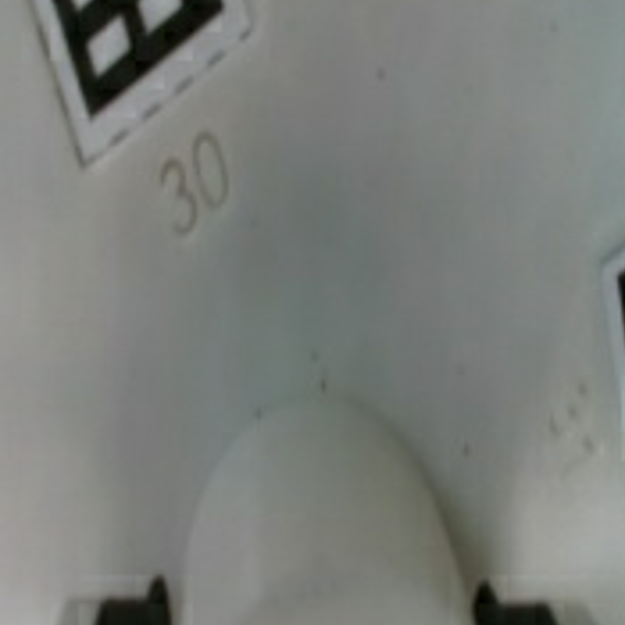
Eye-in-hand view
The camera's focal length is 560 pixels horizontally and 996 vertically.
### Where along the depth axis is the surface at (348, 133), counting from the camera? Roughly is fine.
About 3 inches

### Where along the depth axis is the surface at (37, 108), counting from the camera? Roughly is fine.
About 3 inches

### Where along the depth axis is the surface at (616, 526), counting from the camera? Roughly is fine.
About 4 inches

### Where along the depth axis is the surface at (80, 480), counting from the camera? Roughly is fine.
About 3 inches

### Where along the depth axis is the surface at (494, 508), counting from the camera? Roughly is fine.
About 4 inches

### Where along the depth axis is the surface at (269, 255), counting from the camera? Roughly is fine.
About 3 inches

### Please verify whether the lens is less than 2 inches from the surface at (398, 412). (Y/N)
N

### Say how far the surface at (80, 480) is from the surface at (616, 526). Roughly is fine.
About 3 inches

